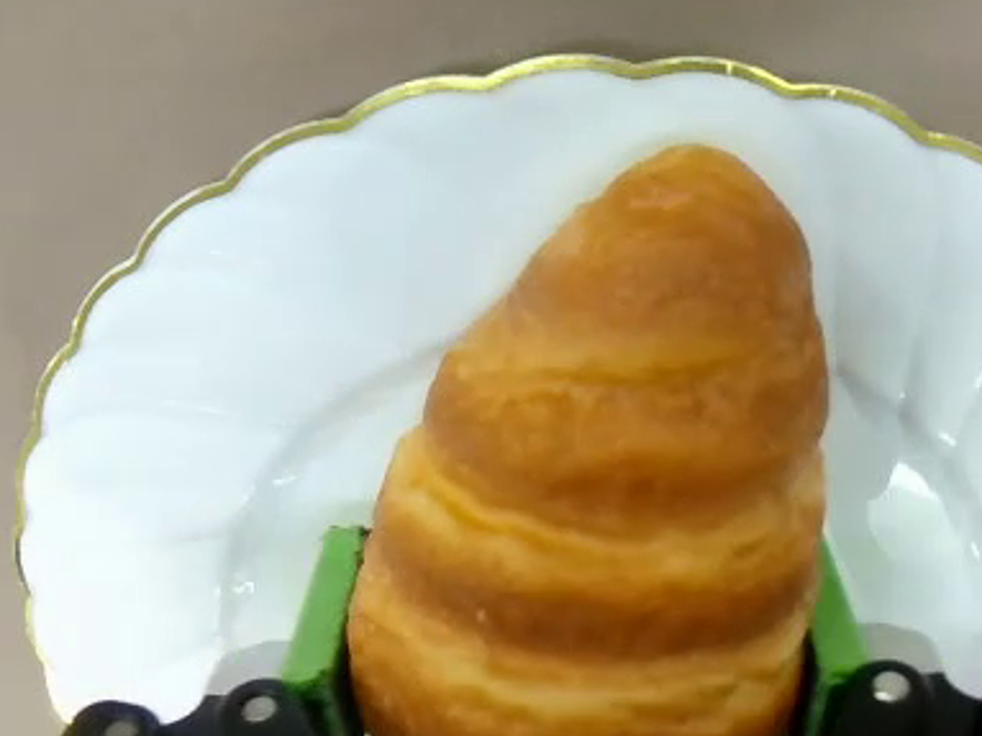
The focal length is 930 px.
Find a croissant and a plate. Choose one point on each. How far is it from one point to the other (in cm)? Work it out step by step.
Croissant: pixel (583, 603), depth ≈ 10.4 cm
Plate: pixel (234, 385), depth ≈ 13.7 cm
Offset across the image ≈ 5.6 cm
Depth offset = 13.7 - 10.4 = 3.3 cm
Straight-line distance = √(offset across the image² + depth offset²) = √(5.6² + 3.3²) = 6.5 cm
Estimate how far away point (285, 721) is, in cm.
9.8
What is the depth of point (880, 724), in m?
0.091
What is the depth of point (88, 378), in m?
0.136
